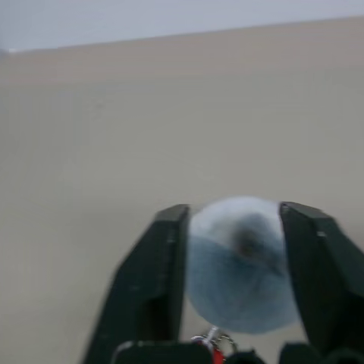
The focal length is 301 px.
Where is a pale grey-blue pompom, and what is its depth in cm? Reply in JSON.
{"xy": [237, 262], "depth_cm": 10.2}
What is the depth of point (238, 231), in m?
0.104
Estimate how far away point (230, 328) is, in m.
0.099
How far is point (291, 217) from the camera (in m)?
0.091
